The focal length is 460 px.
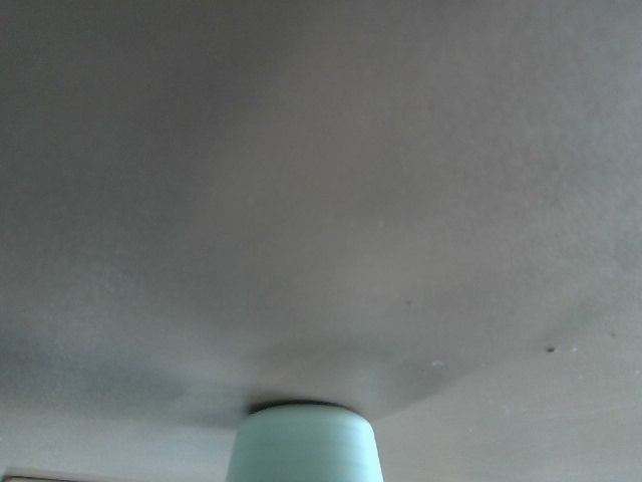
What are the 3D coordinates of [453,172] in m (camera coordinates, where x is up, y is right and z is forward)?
(0.012, 0.023, 0.079)

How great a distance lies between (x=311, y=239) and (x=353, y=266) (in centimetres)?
1.4

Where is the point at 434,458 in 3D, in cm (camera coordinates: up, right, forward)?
(-12.4, 6.4, 26.4)

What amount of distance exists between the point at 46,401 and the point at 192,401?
58 mm

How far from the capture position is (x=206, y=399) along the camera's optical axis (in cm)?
18.0

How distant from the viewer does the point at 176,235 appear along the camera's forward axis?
0.309ft

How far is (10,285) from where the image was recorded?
0.363 feet

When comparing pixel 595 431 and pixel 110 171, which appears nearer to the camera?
pixel 110 171

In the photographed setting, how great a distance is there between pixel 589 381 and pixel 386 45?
0.497 ft

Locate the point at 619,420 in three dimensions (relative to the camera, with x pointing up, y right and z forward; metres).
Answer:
(-0.079, 0.130, 0.202)

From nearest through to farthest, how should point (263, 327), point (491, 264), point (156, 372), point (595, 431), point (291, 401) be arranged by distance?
1. point (491, 264)
2. point (263, 327)
3. point (156, 372)
4. point (291, 401)
5. point (595, 431)

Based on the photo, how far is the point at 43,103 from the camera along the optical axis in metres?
0.07

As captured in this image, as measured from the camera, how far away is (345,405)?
0.608 feet

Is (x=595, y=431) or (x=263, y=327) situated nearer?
(x=263, y=327)

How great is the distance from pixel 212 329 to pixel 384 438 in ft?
0.45

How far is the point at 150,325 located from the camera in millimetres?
128

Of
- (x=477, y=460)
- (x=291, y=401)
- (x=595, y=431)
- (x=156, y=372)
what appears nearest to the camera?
(x=156, y=372)

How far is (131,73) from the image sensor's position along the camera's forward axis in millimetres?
64

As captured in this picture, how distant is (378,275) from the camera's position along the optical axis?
10.6 cm

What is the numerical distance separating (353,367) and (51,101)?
0.12 meters

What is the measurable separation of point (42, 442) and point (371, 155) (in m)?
0.25

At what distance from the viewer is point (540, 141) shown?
2.91 inches

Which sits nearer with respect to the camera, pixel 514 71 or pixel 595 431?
pixel 514 71
